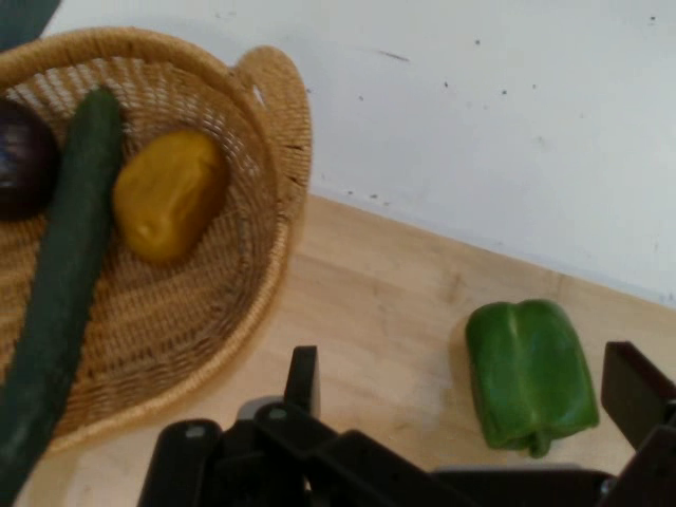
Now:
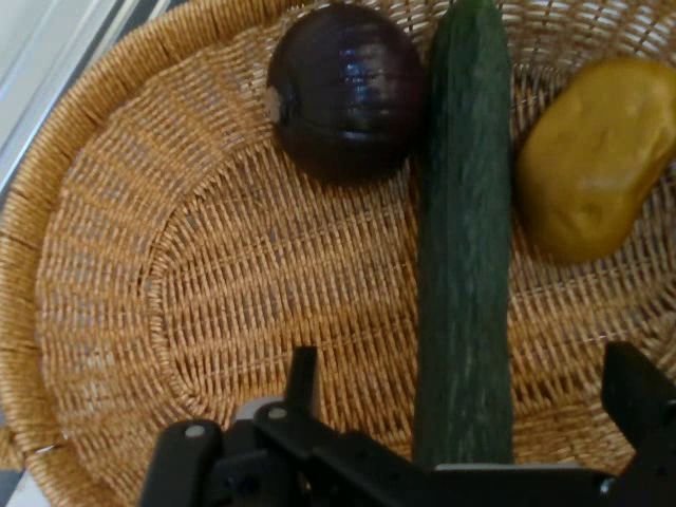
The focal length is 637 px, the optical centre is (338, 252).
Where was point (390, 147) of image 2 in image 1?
[26, 194]
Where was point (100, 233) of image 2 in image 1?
out of view
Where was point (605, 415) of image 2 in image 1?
[184, 365]
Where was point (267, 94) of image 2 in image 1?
out of view
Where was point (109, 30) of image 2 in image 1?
out of view
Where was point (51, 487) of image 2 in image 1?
out of view
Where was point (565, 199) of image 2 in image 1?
[132, 220]
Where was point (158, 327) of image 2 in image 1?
out of view
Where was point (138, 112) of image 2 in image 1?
out of view
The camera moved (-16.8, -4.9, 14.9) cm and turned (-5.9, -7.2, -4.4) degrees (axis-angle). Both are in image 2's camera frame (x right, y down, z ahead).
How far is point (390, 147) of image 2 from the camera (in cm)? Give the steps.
Match in image 1: (26, 194)
Lens distortion: small
Without the rotation = (26, 194) rotated by (5.9, 7.2, 4.4) degrees = (123, 112)
Shift in x = 123 - 390 = -267 px
Pixels from centre = 123 - 338 = -215 px
Depth = (focal length × move right - pixels from centre × move ahead) / shift = (637 × (-16.8) - (-215) × 14.9) / (-267) = (-10701.6 - (-3203.5)) / (-267) = -7498.1 / (-267) = 28.1 cm
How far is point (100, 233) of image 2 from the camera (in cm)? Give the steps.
Match in image 1: out of view, so can't triangulate
Depth ≈ 33.6 cm
